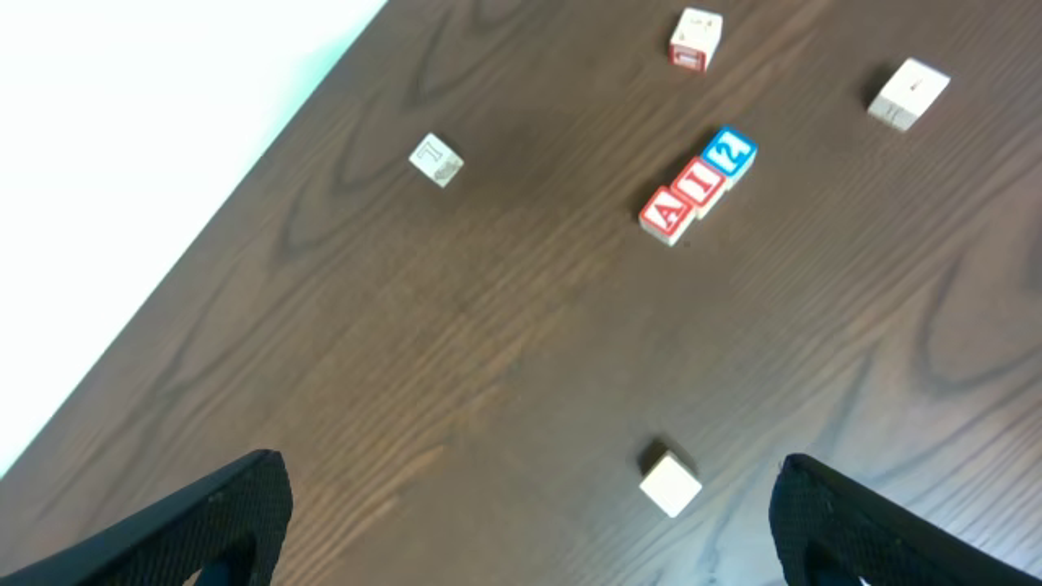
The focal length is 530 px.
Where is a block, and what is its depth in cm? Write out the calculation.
Position in the image: (917, 83)
Opposite edges: (891, 80), (926, 109)
Size in the image = √((926 − 891)² + (109 − 80)²) = 45 px
Physical size ≈ 3.0 cm
Distance from the camera = focal length × physical size / size in the image = 530 × 3.0 / 45 = 35.3 cm
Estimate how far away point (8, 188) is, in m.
0.423
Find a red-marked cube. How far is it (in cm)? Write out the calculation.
Position in the image: (668, 214)
Opposite edges: (653, 234), (682, 195)
Size in the image = √((682 − 653)² + (234 − 195)²) = 49 px
Physical size ≈ 3.6 cm
Distance from the camera = focal length × physical size / size in the image = 530 × 3.6 / 49 = 38.9 cm
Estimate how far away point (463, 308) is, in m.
0.458
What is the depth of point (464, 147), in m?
0.480
